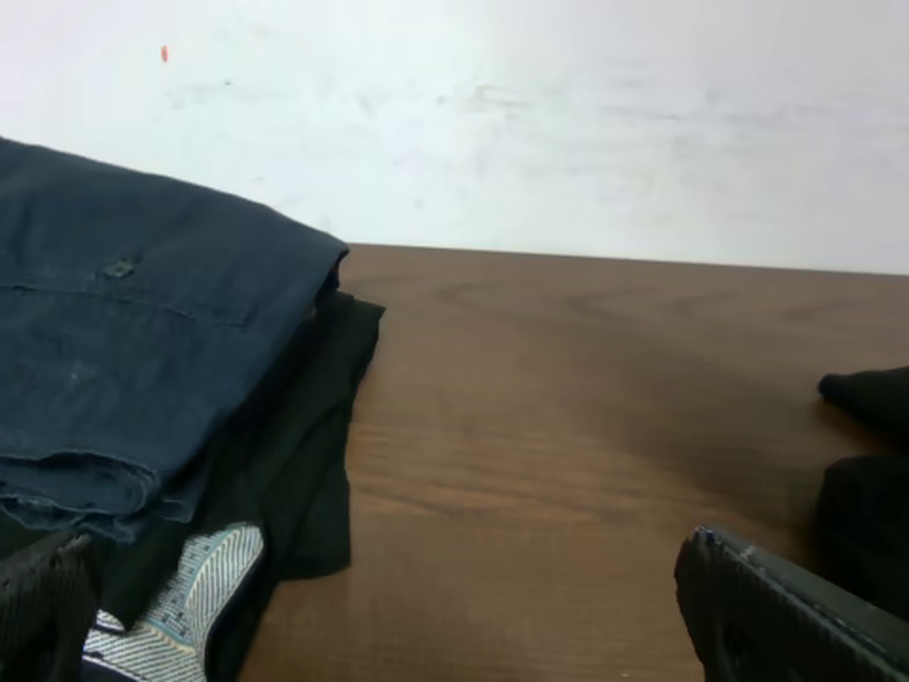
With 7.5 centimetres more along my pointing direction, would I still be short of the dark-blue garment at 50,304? yes
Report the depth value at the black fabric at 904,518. 32.7 centimetres
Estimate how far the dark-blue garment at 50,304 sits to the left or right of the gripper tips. 15.2 centimetres to the left
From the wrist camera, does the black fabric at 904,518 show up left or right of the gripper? right
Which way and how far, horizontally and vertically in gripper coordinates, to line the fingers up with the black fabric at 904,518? 27.6 centimetres to the right, then 15.7 centimetres down
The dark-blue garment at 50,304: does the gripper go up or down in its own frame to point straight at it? down
